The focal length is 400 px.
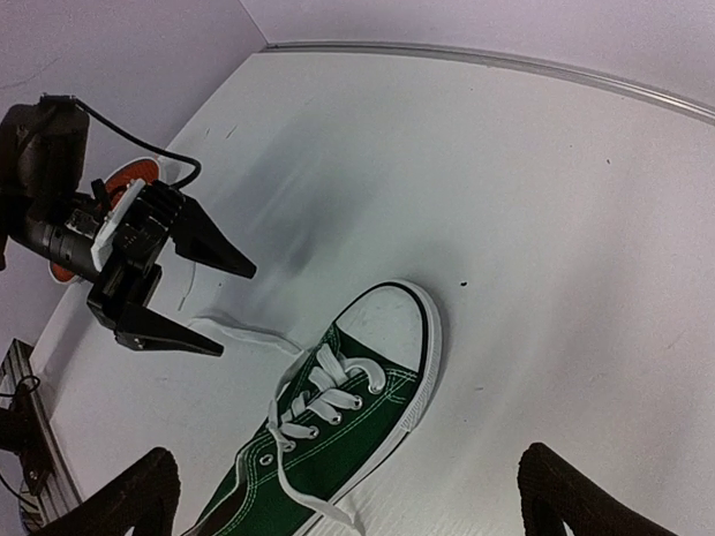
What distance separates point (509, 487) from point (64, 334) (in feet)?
2.054

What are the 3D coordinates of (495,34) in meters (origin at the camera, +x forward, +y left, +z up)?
(0.412, -0.170, 0.287)

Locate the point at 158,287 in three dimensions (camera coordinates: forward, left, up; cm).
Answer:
(44.6, 24.3, -2.4)

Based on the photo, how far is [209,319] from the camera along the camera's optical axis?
385 mm

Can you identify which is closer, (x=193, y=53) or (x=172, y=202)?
(x=172, y=202)

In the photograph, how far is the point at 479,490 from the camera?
22.8cm

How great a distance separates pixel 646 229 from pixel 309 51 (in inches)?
21.85

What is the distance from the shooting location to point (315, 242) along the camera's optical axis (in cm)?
37.9

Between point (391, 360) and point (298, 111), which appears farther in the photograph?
point (298, 111)

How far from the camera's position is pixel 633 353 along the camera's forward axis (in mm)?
226

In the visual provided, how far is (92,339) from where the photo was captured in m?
0.462

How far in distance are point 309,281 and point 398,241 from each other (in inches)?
3.47

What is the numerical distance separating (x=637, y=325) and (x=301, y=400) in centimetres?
23.9

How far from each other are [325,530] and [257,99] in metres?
0.564

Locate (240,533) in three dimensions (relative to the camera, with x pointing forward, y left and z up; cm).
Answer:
(22.1, 7.8, -18.0)

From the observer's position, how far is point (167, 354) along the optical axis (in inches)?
15.37

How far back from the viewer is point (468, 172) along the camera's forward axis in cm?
34.9

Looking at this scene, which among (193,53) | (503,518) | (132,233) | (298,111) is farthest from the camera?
(193,53)

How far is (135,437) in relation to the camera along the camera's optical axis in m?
0.356

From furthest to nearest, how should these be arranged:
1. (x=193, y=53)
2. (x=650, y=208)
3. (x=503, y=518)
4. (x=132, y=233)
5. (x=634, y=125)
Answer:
(x=193, y=53), (x=634, y=125), (x=650, y=208), (x=132, y=233), (x=503, y=518)

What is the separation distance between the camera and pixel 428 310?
10.47 inches

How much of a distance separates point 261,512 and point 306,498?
1.35 inches

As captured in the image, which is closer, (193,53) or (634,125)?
(634,125)
